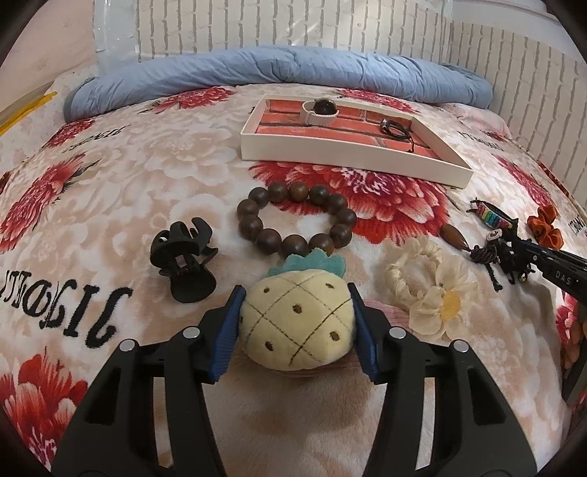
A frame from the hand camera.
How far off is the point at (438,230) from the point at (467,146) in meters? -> 0.424
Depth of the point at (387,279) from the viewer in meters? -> 0.145
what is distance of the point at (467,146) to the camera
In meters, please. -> 0.420
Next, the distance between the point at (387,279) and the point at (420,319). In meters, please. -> 0.040
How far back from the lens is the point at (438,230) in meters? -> 0.203
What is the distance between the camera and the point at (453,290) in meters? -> 0.117
